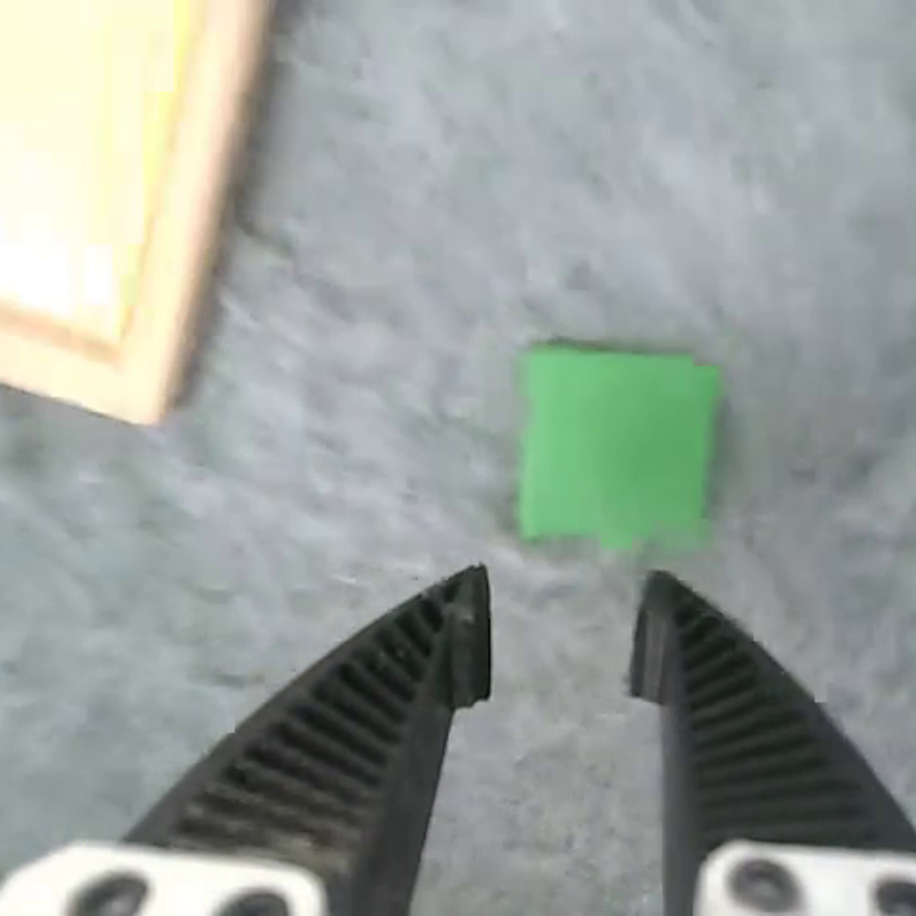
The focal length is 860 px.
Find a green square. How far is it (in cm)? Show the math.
Location: (615, 445)
Edge pixels: (606, 546), (624, 350)
Size in pixels = sqrt((624 - 606)^2 + (546 - 350)^2) = 197 px
Actual size: about 4.0 cm
Depth = focal length * actual size / size in pixels = 860 * 4.0 / 197 = 17.5 cm
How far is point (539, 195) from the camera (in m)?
0.16
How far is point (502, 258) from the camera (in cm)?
15.8
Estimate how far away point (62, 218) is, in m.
0.15
